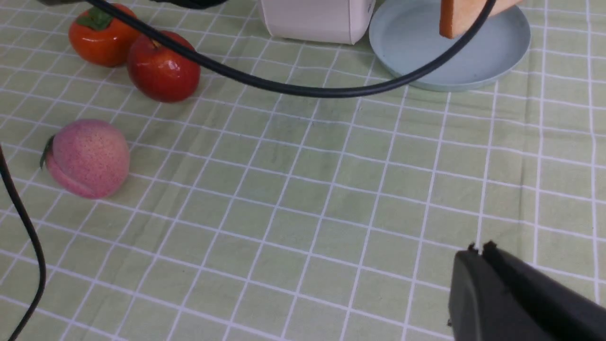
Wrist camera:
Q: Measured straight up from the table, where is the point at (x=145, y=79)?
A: ~2.2 inches
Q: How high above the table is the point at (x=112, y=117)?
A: ~0.0 inches
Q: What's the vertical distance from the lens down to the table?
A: ~14.7 inches
